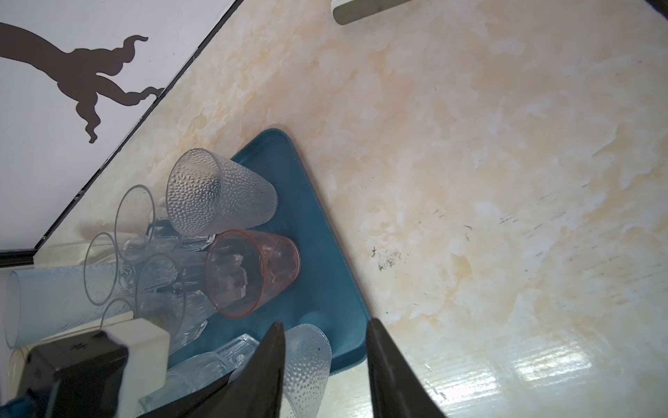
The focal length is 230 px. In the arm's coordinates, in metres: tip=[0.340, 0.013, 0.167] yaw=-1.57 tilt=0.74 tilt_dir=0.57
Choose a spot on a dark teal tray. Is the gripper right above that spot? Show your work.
Dark teal tray: at (323, 301)
Going straight down, the gripper lands at: (395, 277)
Offset right in the image ≈ -0.080 m
Offset up in the image ≈ -0.029 m
Image right, in the arm's axes = (cos(yaw), sin(yaw)) = (cos(-1.57), sin(-1.57)) = (0.001, -1.000)
Image up, in the arm's axes = (-sin(yaw), cos(yaw)) = (1.000, 0.001)
Move = offset right · image right + offset up · image up = -0.080 · (0.001, -1.000) + (-0.029) · (1.000, 0.001) = (-0.029, 0.080) m
Goal = tip + move = (0.340, 0.013) + (-0.029, 0.080) = (0.311, 0.093) m
Length of the move = √((-0.029)² + 0.080²) = 0.085 m
Lined up (within 0.02 m)? 0.085 ≥ 0.02, so no
